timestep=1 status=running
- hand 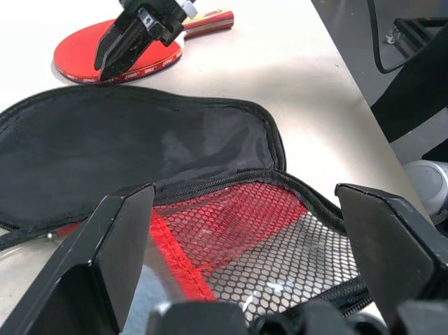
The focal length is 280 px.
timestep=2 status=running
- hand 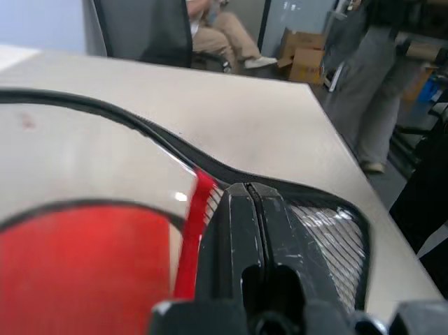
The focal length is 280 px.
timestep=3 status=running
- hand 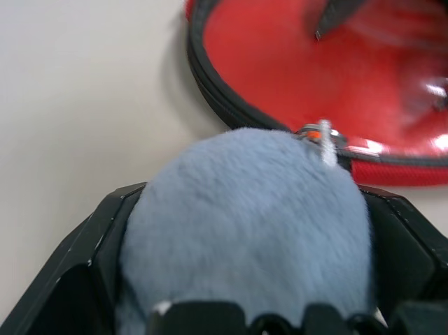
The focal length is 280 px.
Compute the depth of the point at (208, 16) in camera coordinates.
16.1 centimeters

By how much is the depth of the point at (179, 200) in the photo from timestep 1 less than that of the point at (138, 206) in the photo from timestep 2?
5.0 centimeters

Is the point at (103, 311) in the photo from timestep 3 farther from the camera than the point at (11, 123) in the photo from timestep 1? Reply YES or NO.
NO

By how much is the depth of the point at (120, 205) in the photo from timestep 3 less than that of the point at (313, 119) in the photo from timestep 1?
22.0 centimeters

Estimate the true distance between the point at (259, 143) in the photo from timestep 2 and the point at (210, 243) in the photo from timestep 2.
35.8 centimeters

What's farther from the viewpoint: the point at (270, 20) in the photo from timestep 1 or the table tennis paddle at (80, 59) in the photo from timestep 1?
the point at (270, 20) in the photo from timestep 1

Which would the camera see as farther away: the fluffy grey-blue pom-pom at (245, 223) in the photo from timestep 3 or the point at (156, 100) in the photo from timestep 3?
the point at (156, 100) in the photo from timestep 3

